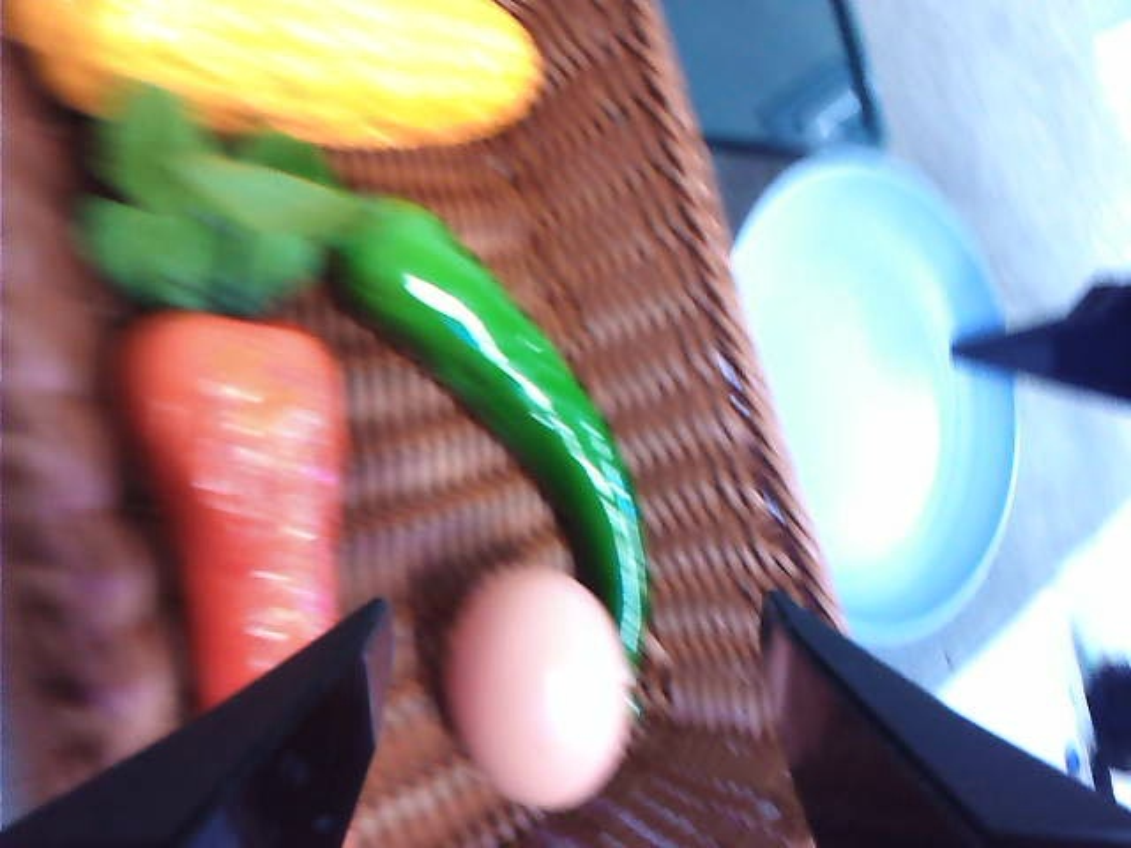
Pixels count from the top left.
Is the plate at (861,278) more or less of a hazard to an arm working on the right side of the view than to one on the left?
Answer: more
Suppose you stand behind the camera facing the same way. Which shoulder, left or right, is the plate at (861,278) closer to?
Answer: right
